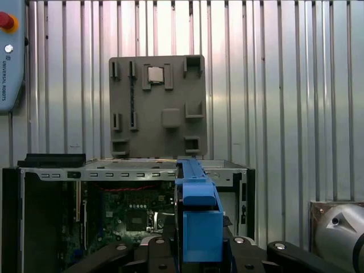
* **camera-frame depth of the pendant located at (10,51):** 45.0 centimeters
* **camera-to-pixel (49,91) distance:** 49.2 centimeters
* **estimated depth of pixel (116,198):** 47.4 centimeters
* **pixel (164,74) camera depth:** 48.5 centimeters
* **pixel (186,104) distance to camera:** 47.8 centimeters
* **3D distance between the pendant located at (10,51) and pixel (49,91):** 10.0 centimeters
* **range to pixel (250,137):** 50.1 centimeters
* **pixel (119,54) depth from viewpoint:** 49.9 centimeters
